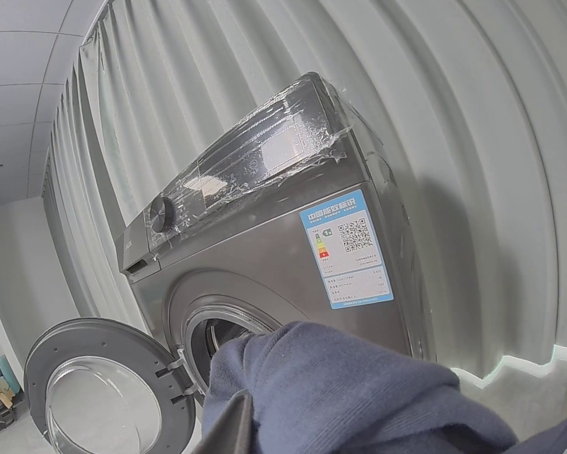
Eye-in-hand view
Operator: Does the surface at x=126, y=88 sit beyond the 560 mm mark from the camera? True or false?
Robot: true
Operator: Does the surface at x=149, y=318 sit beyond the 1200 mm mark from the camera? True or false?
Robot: false
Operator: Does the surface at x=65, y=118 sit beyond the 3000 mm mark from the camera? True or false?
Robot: false
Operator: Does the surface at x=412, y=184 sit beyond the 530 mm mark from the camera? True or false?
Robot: true
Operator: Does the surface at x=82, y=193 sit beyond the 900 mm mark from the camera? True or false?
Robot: true
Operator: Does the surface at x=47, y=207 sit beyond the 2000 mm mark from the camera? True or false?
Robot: true
